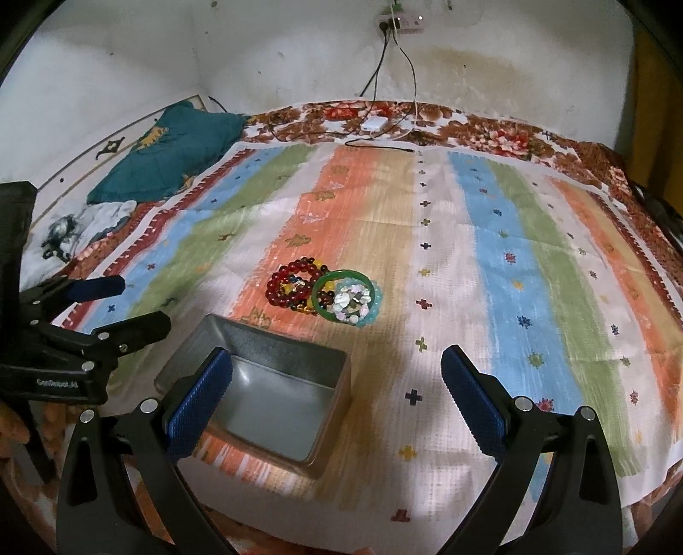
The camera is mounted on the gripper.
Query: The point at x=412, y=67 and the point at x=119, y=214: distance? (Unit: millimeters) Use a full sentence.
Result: The real-world distance between the point at x=412, y=67 and the point at x=119, y=214 is approximately 1138 millimetres.
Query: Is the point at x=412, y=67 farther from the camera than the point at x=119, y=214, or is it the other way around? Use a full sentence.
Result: Between the point at x=119, y=214 and the point at x=412, y=67, the one that lies farther from the camera is the point at x=412, y=67.
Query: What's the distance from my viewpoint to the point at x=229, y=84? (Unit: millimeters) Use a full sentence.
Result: The camera sees the point at x=229, y=84 at a depth of 930 millimetres.
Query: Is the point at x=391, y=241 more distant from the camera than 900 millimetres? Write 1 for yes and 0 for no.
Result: 0
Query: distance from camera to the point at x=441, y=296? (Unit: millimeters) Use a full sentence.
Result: The image puts the point at x=441, y=296 at a depth of 305 millimetres.
